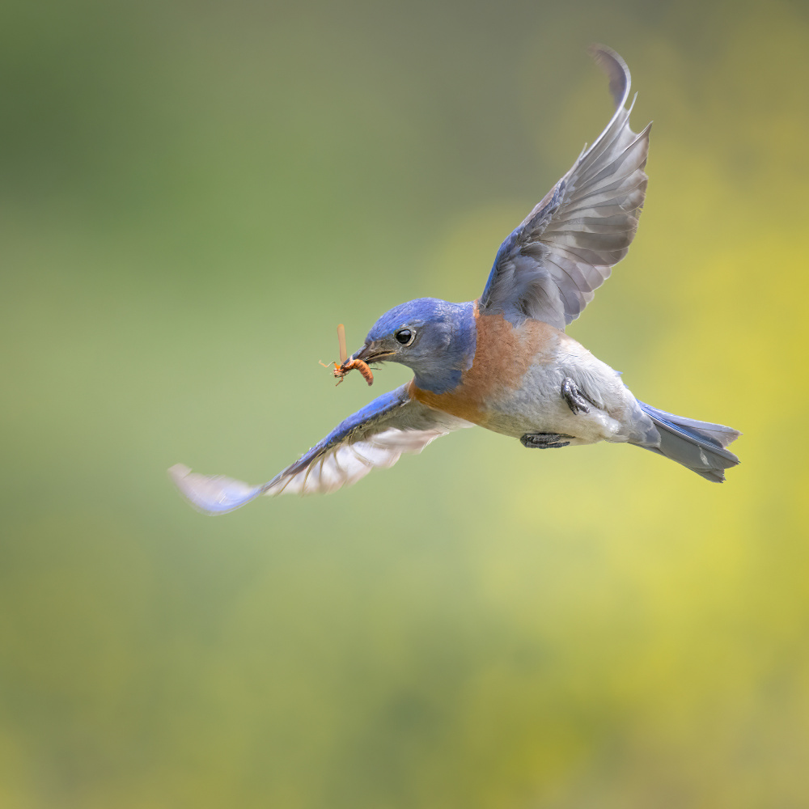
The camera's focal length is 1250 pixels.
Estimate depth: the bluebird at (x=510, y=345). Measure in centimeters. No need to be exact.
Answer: About 52 cm
